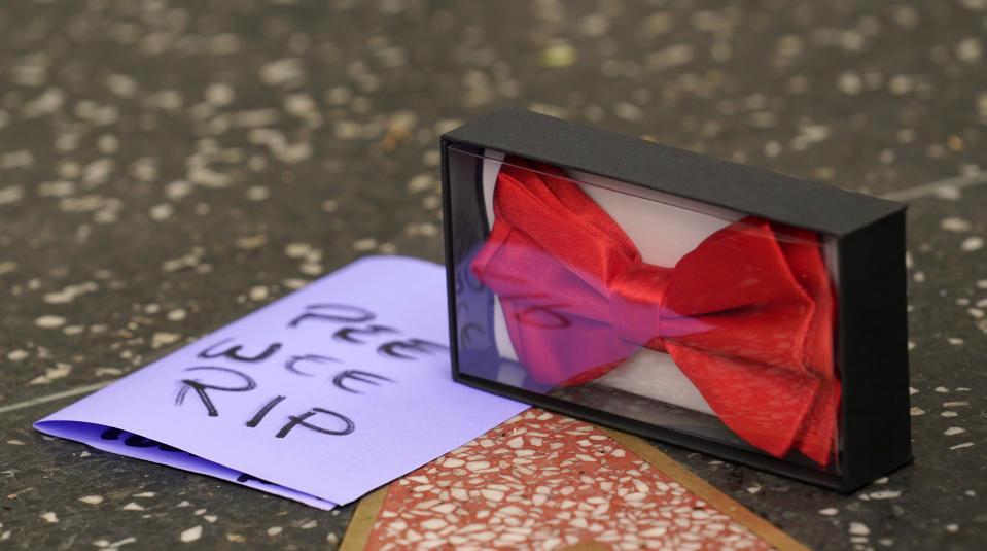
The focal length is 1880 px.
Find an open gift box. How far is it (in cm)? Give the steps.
Position in the image: (680, 296)
Endpoints: (446, 205), (907, 386)
Span in pixels = sqrt((907 - 446)^2 + (386 - 205)^2) = 495 px
Physical span ≈ 13.6 cm
Depth = focal length * physical span / span in pixels = 1880 * 13.6 / 495 = 51.7 cm
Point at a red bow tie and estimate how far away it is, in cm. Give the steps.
Position in the image: (674, 312)
Endpoints: (489, 238), (838, 383)
Span in pixels = sqrt((838 - 489)^2 + (383 - 238)^2) = 378 px
Physical span ≈ 10.4 cm
Depth = focal length * physical span / span in pixels = 1880 * 10.4 / 378 = 51.7 cm
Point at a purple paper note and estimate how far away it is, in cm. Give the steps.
Position in the image: (303, 392)
Endpoints: (39, 429), (525, 405)
Span in pixels = sqrt((525 - 39)^2 + (429 - 405)^2) = 487 px
Physical span ≈ 14.7 cm
Depth = focal length * physical span / span in pixels = 1880 * 14.7 / 487 = 56.7 cm
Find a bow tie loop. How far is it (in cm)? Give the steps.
Position in the image: (639, 305)
Endpoints: (639, 263), (639, 345)
Span in pixels = 345 - 263 = 82 px
Physical span ≈ 2.3 cm
Depth = focal length * physical span / span in pixels = 1880 * 2.3 / 82 = 52.7 cm
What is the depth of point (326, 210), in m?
0.730
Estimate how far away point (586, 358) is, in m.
0.543
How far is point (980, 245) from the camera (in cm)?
65.2
